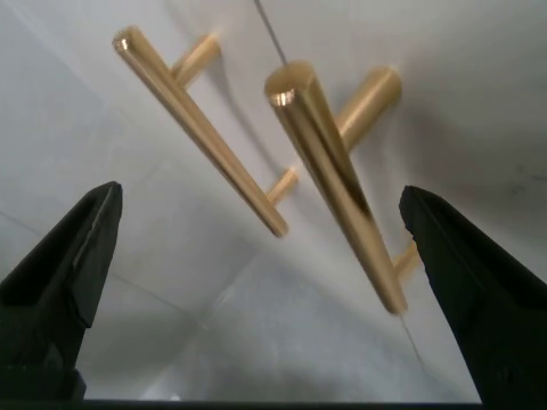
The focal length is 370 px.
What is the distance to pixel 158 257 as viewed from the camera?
70.0cm

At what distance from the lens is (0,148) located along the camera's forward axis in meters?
0.440

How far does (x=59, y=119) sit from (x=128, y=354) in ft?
1.686

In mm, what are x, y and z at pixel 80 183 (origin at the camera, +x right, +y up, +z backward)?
(-290, 32, -533)

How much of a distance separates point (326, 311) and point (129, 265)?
0.407 metres

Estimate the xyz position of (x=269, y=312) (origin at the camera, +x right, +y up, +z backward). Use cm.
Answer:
(-1.1, -23.9, -83.3)

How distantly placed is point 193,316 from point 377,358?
1.307ft

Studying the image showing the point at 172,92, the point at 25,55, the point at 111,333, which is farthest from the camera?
the point at 111,333

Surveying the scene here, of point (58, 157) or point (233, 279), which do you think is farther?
point (233, 279)

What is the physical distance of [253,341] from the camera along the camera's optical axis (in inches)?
32.05

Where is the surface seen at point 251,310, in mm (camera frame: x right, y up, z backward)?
(-53, -241, -854)

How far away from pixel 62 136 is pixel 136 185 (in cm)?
14.4

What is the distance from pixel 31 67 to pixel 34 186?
0.159 meters

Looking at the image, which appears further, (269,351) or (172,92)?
(269,351)

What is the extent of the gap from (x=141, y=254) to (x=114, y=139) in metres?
0.229

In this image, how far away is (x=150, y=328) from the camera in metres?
0.769

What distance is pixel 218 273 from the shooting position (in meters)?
0.836

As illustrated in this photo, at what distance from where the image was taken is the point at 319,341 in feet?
2.497

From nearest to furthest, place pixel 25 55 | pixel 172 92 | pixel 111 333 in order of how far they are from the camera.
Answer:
pixel 172 92 → pixel 25 55 → pixel 111 333

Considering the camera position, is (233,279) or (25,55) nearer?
(25,55)

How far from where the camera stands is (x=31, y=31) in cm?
41.9

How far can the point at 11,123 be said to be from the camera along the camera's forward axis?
0.437 metres

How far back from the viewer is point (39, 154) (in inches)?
18.78
